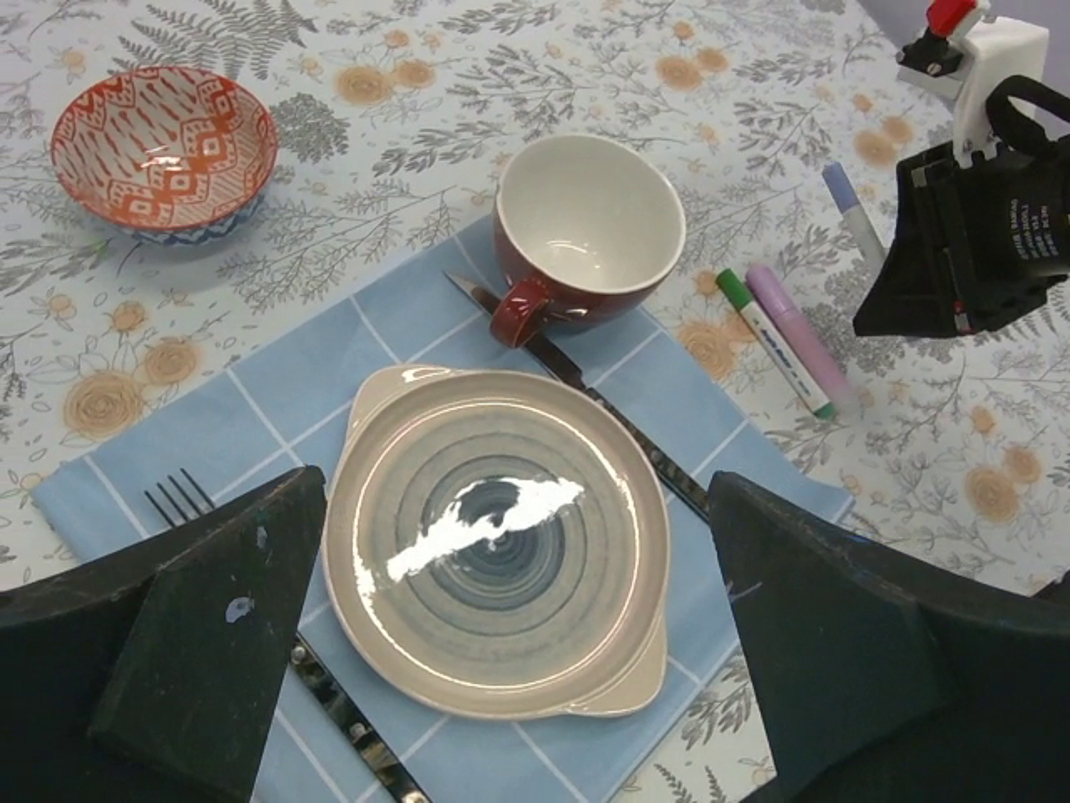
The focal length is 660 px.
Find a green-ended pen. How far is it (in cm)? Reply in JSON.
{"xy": [733, 288], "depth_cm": 45.9}
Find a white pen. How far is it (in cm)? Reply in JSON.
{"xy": [875, 255], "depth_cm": 40.3}
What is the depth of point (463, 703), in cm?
31.4
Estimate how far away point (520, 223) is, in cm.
39.9
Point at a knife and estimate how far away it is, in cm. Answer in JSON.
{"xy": [540, 347], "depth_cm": 41.5}
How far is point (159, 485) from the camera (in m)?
0.338
